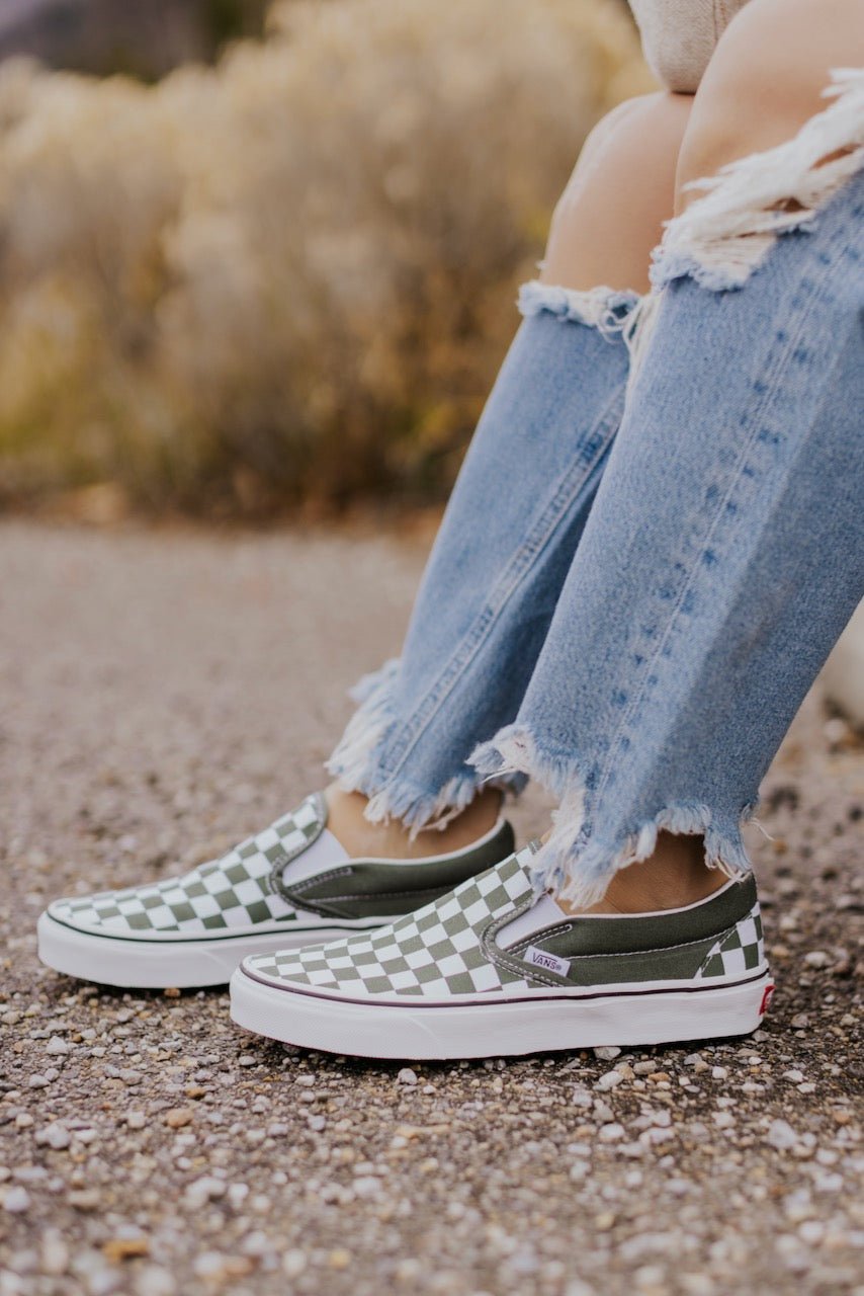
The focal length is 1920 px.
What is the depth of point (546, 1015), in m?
0.957
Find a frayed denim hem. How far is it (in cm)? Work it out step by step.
Pixel: (592, 841)
Opposite edges: (470, 761), (748, 873)
Size in the image = sqrt((748 - 470)^2 + (873 - 761)^2) = 300 px
True size: about 14.5 cm
Depth = focal length * true size / size in the image = 1920 * 14.5 / 300 = 92.8 cm
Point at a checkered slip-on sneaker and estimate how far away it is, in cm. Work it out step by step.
Pixel: (514, 975)
Opposite edges: (231, 998), (763, 959)
Size in the image = sqrt((763 - 231)^2 + (998 - 959)^2) = 533 px
True size: about 26.7 cm
Depth = focal length * true size / size in the image = 1920 * 26.7 / 533 = 96.2 cm
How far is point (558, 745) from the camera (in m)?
0.933
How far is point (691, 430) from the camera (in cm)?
89.4
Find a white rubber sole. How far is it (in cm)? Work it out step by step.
Pixel: (499, 1019)
Opposite edges: (239, 1023), (763, 1015)
Size in the image = sqrt((763 - 239)^2 + (1023 - 1015)^2) = 524 px
True size: about 26.2 cm
Depth = focal length * true size / size in the image = 1920 * 26.2 / 524 = 96.0 cm
